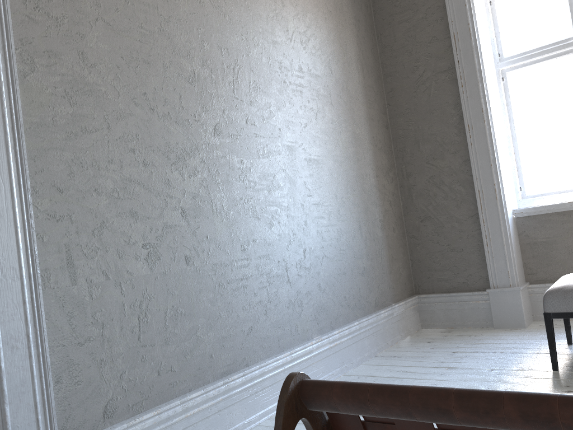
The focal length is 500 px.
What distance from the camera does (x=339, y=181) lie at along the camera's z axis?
3.54m

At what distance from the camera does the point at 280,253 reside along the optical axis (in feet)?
9.46

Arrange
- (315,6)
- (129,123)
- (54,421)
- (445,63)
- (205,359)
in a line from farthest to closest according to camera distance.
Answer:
(445,63), (315,6), (205,359), (129,123), (54,421)

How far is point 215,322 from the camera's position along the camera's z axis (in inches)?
94.6

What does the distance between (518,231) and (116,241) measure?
3.17m

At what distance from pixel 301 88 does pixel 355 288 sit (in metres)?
1.43

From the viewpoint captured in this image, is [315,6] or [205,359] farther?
[315,6]

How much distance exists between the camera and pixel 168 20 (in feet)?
7.99

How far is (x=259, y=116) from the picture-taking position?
9.54 ft

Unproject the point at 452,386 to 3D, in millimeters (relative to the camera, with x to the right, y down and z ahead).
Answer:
(782, 924, 2671)

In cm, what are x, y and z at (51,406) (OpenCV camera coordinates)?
(-88, 66, 170)

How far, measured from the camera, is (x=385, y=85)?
438 cm

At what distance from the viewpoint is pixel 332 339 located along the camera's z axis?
311cm

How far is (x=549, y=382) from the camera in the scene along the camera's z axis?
2.54 metres

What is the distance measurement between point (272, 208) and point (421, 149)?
1849 millimetres

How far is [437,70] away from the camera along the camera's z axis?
13.5ft

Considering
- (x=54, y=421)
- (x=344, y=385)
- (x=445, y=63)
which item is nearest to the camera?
(x=344, y=385)

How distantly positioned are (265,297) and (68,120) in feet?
4.39

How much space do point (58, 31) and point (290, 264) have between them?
167 cm

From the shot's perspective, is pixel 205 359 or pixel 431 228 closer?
pixel 205 359

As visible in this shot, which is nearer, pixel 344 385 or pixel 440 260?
pixel 344 385

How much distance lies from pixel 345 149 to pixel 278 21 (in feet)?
3.33

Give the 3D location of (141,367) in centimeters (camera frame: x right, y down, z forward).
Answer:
(-68, 63, 204)
